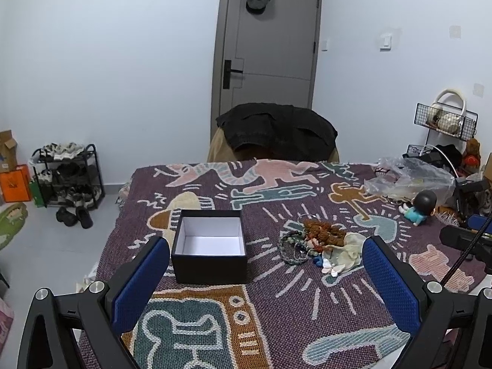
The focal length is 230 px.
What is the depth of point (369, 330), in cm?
23.1
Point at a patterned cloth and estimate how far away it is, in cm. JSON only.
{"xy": [299, 331], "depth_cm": 23.8}
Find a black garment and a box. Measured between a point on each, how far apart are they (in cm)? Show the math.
Black garment: at (295, 133), depth ≈ 89.0 cm
Box: at (209, 246), depth ≈ 37.4 cm
Gap in the image plane ≈ 34.7 cm
Depth gap = 89.0 - 37.4 = 51.6 cm
Distance = √(gap in the image plane² + depth gap²) = √(34.7² + 51.6²) = 62.2 cm
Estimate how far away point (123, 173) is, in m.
1.72
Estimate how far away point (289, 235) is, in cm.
40.4
